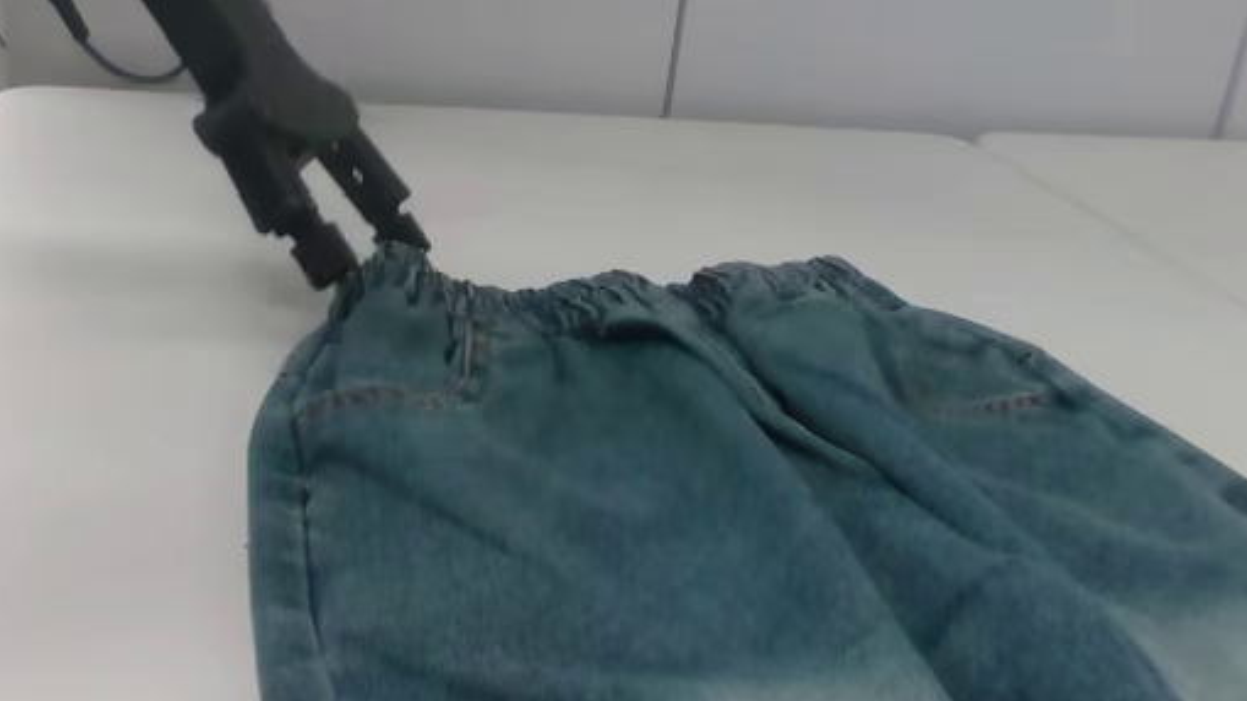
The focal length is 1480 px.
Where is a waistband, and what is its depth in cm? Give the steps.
Location: (576, 305)
Opposite edges: (345, 283), (903, 302)
Apparent size = √((903 - 345)² + (302 - 283)²) = 558 px
True size ≈ 23.5 cm
Depth = focal length · true size / apparent size = 1480 · 23.5 / 558 = 62.3 cm
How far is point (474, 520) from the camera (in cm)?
46.0
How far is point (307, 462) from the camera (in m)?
0.478
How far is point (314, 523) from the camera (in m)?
0.452
